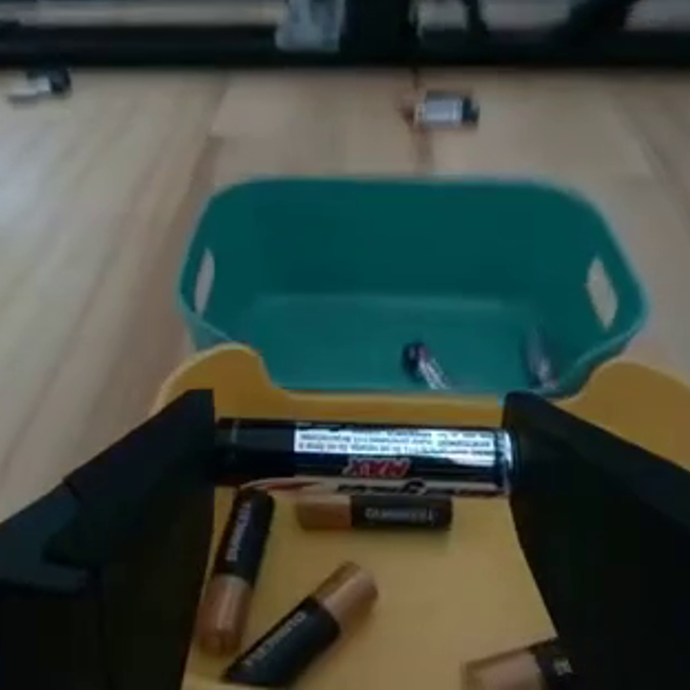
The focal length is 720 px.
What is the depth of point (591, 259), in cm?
26.7
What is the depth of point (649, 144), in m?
0.45
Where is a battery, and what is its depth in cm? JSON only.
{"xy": [277, 454], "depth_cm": 10.2}
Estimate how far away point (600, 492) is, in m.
0.08
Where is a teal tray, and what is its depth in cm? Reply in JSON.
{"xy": [341, 268], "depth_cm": 31.3}
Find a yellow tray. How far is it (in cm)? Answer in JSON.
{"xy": [458, 611], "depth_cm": 20.7}
